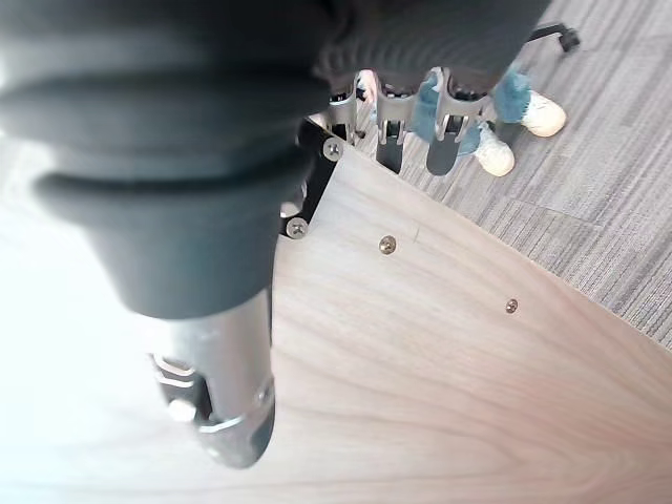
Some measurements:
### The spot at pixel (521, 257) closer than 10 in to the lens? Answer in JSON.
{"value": true}

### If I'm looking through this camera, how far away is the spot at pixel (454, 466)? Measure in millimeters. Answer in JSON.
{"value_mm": 203}

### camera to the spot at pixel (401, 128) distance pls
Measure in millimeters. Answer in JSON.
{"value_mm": 144}

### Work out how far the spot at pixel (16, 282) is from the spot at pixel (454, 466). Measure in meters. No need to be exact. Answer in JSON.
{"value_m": 0.24}

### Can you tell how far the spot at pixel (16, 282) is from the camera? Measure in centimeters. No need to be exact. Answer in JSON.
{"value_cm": 11}

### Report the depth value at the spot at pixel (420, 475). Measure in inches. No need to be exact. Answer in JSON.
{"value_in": 8}

